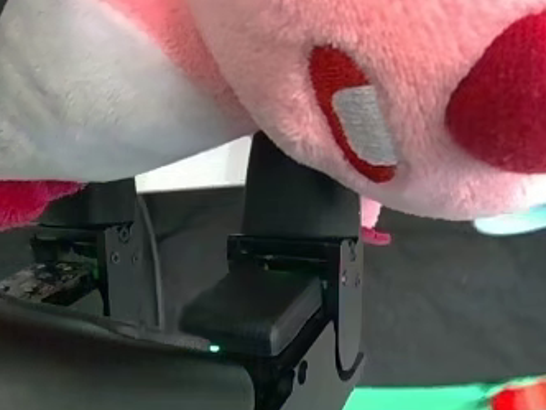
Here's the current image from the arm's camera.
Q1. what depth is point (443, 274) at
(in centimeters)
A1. I'd estimate 79.8 cm.

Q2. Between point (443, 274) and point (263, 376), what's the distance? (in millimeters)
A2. Approximately 717 mm.

